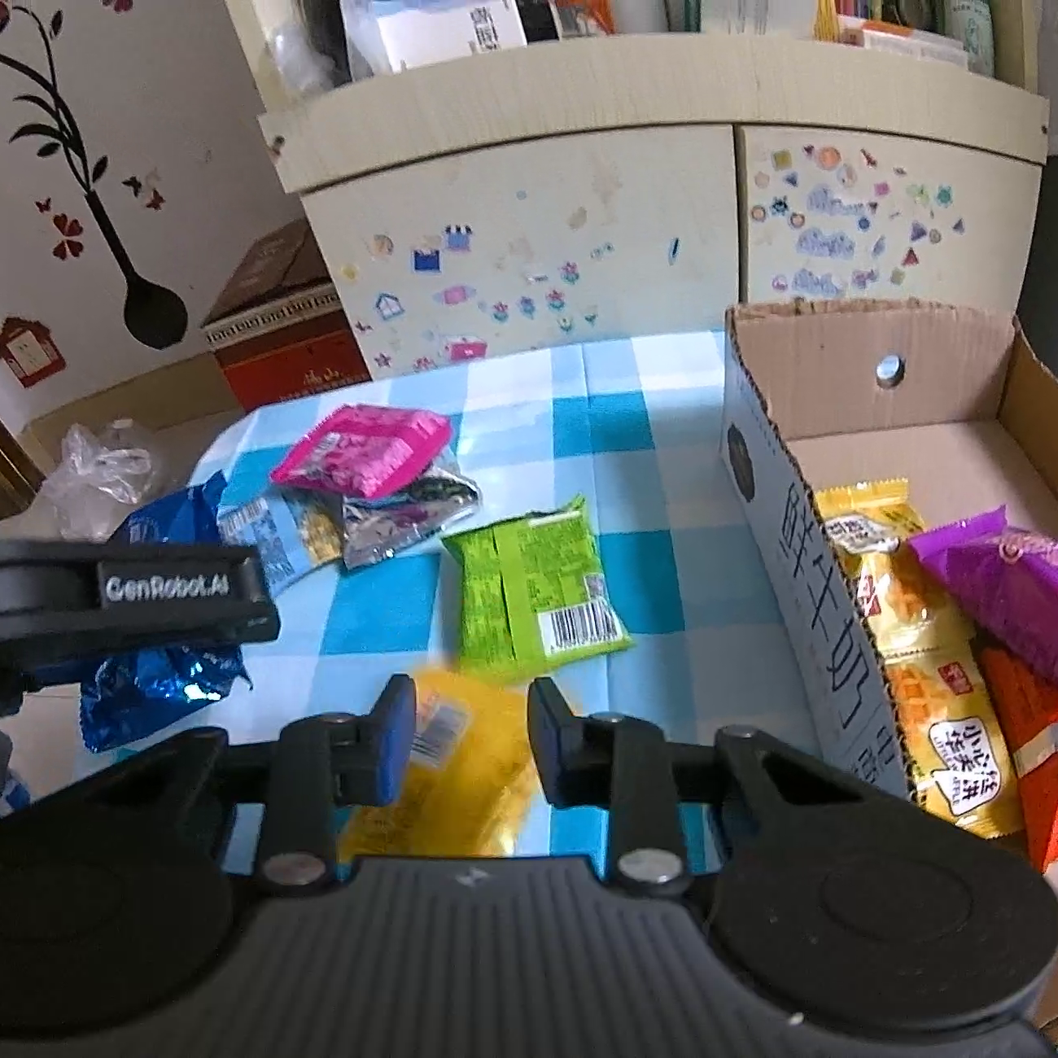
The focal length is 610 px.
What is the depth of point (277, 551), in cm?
30.7
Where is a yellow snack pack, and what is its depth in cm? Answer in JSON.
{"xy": [955, 747], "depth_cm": 14.6}
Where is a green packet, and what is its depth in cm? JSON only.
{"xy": [535, 604], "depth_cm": 24.7}
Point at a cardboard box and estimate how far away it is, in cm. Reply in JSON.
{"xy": [964, 417], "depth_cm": 25.2}
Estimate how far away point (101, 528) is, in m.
0.739
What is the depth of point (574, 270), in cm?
34.7
